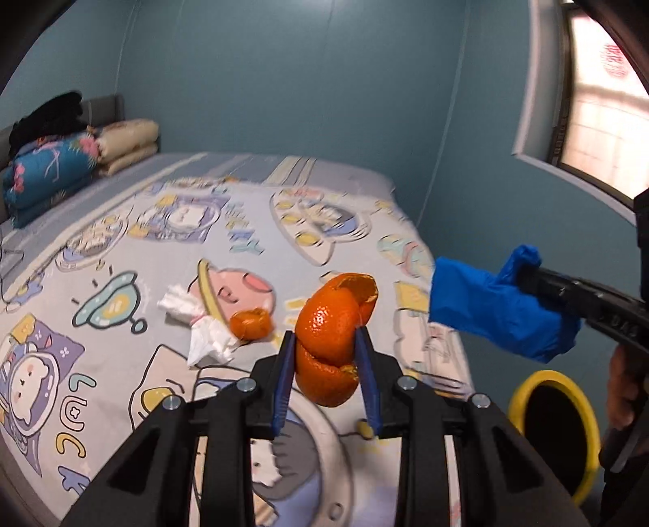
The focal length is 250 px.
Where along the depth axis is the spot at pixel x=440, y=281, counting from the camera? Somewhere near 18.2 cm.
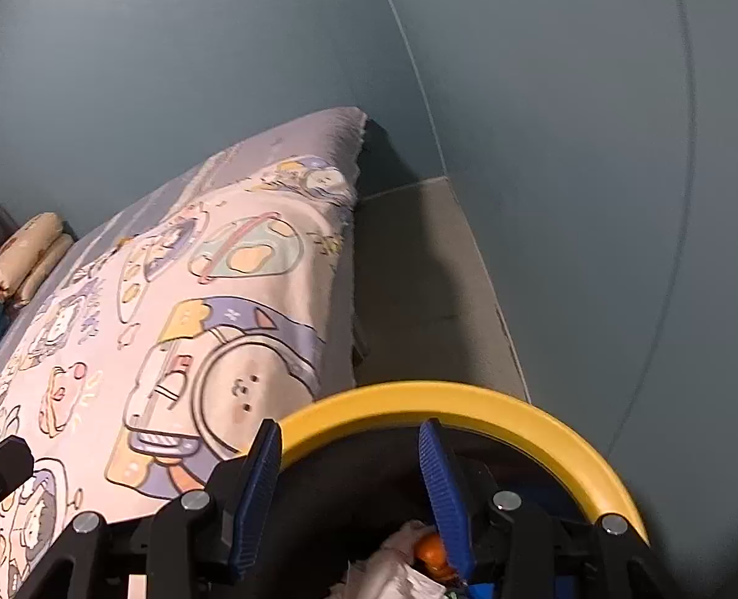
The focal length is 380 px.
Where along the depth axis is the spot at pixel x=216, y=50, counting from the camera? Somewhere near 125.1 cm.
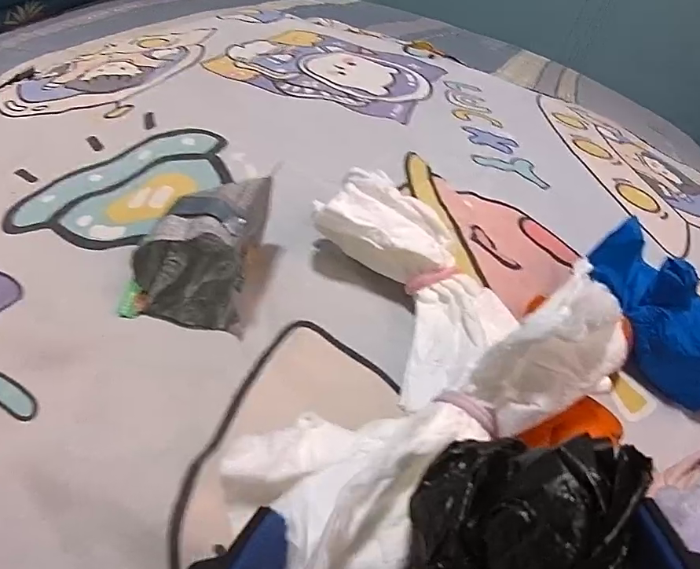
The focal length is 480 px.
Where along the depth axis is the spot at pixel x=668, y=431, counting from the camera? Somewhere near 20.2 cm.
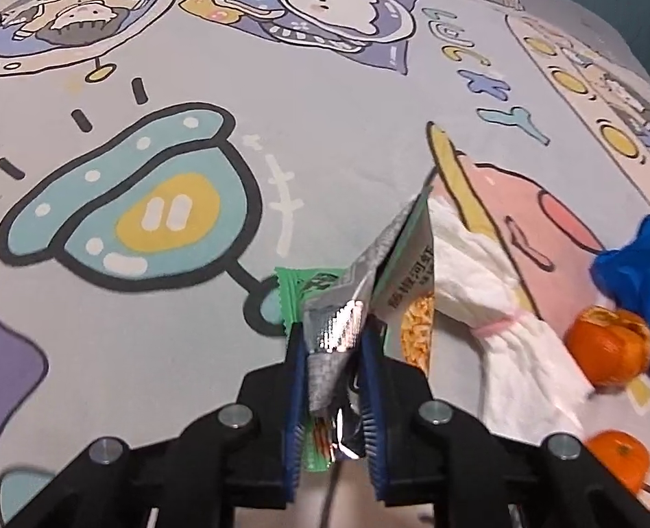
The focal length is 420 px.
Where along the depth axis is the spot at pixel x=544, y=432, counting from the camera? Somewhere near 16.5 cm.
